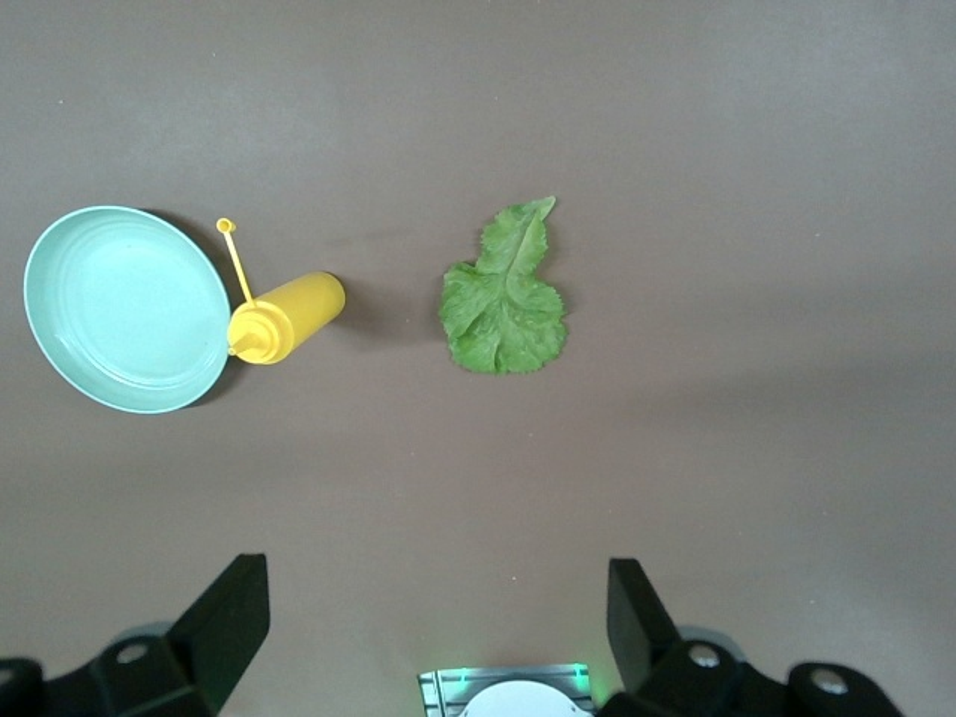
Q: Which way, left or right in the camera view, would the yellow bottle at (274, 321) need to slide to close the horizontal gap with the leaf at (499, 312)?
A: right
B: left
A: A: right
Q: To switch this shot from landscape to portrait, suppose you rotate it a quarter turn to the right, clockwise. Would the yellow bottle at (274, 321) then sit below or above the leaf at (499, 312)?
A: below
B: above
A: B: above
